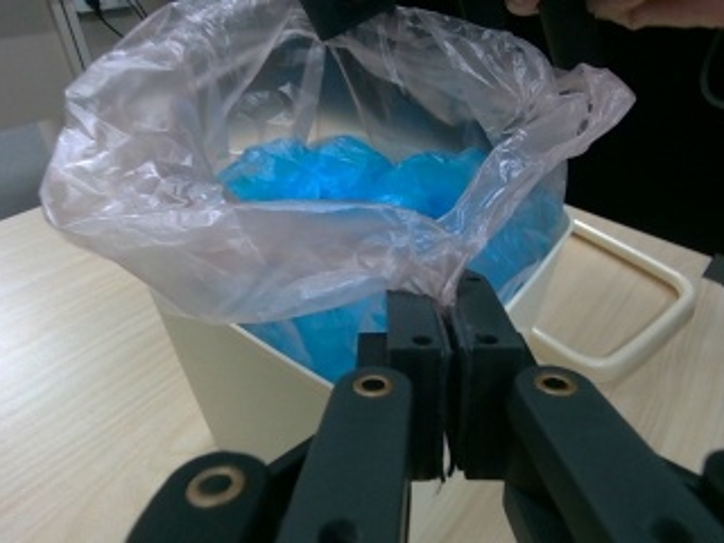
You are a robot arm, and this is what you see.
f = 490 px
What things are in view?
Cream bin, clear plastic liner, blue plastic, black gripper, wooden table, part of a hand
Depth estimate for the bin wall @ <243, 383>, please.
Approximately 197 millimetres.
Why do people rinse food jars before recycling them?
Rinsing removes leftover food that could smell, attract pests or spoil other recycling.
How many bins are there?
One bin
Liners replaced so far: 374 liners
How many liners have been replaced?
374 liners
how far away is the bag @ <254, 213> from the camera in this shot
Depth: 113 millimetres.
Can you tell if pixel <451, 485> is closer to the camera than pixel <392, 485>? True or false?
false
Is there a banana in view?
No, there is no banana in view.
